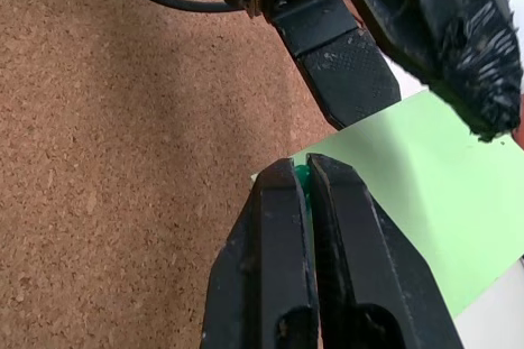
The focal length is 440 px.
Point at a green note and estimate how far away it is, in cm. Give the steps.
Position in the image: (444, 187)
Edges: (369, 117), (516, 261)
Size in pixels = √((516 - 369)² + (261 - 117)²) = 206 px
True size ≈ 5.5 cm
Distance from the camera = focal length × true size / size in pixels = 440 × 5.5 / 206 = 11.7 cm
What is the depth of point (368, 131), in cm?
12.8
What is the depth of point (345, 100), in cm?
15.3
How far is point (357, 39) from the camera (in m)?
0.16
